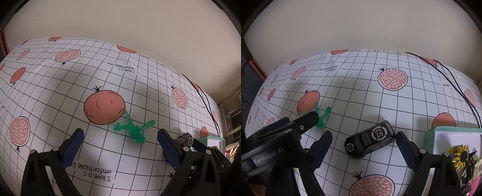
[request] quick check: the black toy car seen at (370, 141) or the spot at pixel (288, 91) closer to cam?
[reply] black toy car seen at (370, 141)
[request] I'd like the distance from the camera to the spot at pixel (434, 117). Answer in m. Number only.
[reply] 0.131
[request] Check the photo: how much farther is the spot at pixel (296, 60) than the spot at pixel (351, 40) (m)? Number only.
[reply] 0.062
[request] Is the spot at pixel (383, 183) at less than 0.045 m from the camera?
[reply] No
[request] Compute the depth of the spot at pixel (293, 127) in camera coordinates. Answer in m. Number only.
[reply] 0.074
